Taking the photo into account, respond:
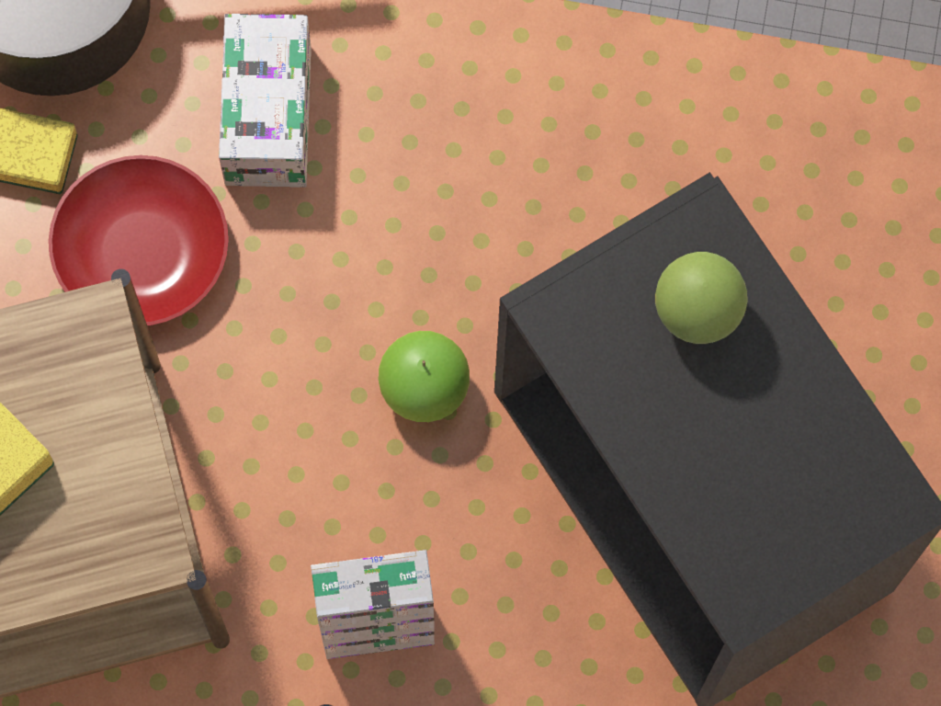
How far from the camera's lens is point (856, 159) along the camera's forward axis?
2.49m

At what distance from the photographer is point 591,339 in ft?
7.10

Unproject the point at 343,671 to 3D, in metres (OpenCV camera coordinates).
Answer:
(-0.102, 0.256, 2.368)

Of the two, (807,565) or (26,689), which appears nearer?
(807,565)

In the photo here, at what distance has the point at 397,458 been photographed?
2416 millimetres

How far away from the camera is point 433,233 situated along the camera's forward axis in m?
2.47

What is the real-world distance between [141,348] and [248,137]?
199mm

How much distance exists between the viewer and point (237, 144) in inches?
95.03

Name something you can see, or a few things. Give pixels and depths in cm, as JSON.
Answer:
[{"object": "ball", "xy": [701, 298], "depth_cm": 210.6}]

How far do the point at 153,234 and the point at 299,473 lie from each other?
0.24 meters

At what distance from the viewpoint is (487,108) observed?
2500 mm

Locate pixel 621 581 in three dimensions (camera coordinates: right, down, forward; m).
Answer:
(0.122, 0.184, 2.379)

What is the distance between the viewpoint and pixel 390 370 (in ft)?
7.79

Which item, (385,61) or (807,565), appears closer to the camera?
(807,565)

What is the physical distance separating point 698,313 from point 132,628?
1.836 ft

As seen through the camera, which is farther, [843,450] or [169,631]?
[169,631]

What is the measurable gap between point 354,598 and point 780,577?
320 mm

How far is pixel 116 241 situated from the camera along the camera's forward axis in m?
2.46
